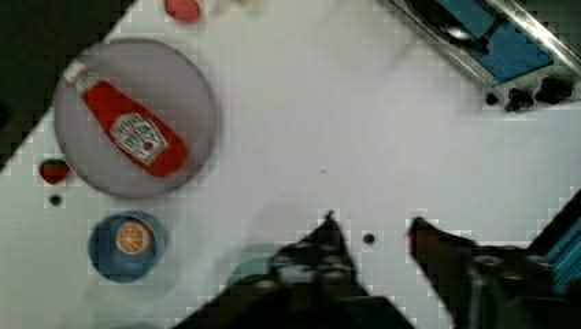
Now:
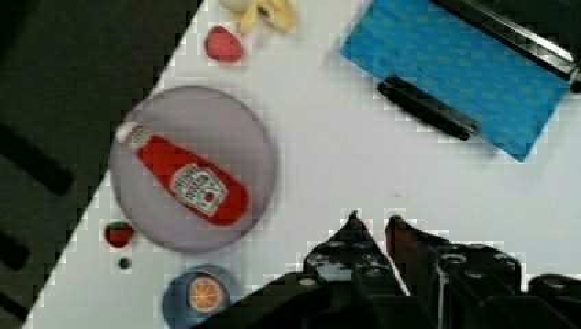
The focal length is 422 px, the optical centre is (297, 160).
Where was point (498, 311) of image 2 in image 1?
on the gripper
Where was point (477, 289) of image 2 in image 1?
on the gripper
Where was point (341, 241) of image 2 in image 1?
on the gripper
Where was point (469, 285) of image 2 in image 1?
on the gripper
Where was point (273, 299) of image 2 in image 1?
on the gripper
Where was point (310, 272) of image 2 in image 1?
on the gripper
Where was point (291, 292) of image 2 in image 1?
on the gripper
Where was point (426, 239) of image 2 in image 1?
on the gripper
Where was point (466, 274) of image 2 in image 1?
on the gripper
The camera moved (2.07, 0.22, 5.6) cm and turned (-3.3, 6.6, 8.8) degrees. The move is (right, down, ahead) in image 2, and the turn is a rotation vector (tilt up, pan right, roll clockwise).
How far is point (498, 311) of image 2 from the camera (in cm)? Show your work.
Match in image 1: it moves with the camera, so can't triangulate
Depth ≈ 8.6 cm
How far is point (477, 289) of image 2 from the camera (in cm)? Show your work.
Match in image 1: it moves with the camera, so can't triangulate
Depth ≈ 10.4 cm
